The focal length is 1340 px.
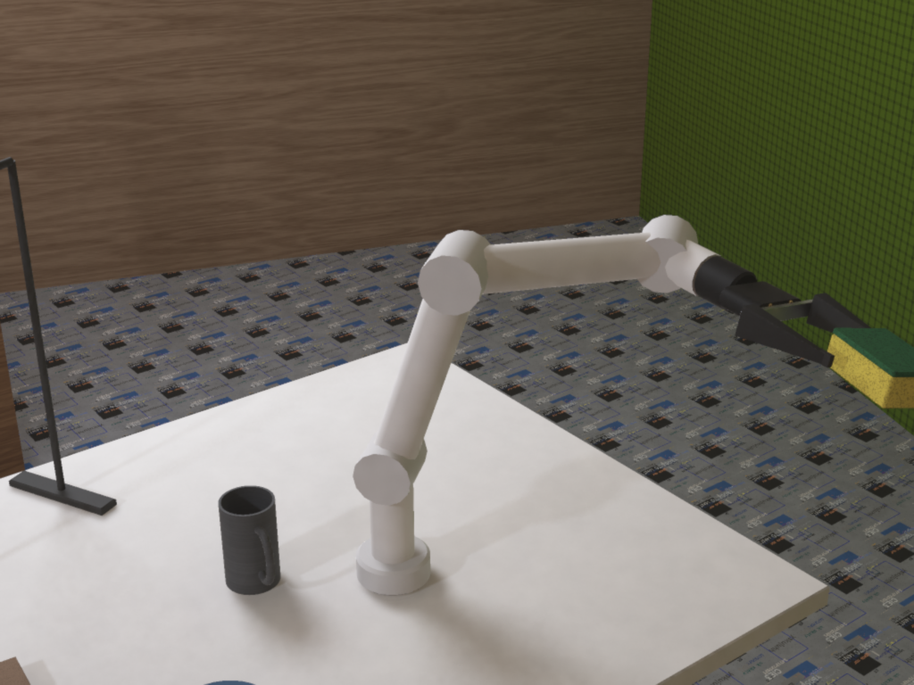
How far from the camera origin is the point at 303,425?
1.970 metres

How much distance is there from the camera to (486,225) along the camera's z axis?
5184 millimetres

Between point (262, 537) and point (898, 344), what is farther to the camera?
point (262, 537)

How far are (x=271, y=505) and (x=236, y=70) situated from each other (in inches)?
129.95

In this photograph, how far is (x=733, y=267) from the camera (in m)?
1.485

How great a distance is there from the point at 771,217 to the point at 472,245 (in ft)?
10.312

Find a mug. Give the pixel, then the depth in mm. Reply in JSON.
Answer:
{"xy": [249, 540], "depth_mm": 1571}

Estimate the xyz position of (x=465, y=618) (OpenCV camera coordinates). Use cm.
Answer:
(1.0, 32.1, 156.5)

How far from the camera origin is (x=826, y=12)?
392.8 centimetres

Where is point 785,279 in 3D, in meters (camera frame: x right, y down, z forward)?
(1.066, -0.204, 4.358)

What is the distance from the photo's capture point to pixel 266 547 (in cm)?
154.8

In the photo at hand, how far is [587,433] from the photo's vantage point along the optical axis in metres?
3.825

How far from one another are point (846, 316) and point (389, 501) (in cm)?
54.9

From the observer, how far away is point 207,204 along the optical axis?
480.3 centimetres

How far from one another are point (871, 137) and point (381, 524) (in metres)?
2.675

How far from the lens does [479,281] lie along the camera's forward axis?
1399 mm

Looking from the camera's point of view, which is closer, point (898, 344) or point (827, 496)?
point (898, 344)

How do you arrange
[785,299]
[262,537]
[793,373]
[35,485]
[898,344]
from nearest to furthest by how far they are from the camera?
[898,344], [785,299], [262,537], [35,485], [793,373]
